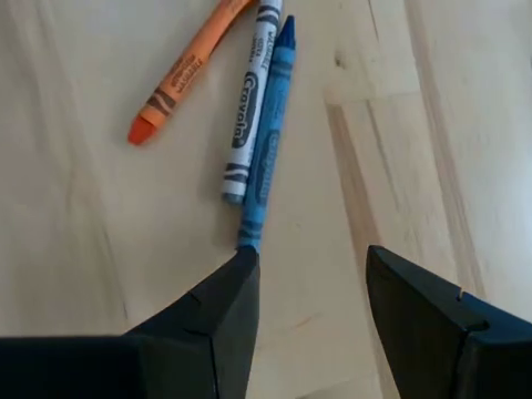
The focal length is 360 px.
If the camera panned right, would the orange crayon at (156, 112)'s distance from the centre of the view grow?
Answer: yes
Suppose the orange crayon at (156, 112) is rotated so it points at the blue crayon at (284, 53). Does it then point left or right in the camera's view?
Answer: right
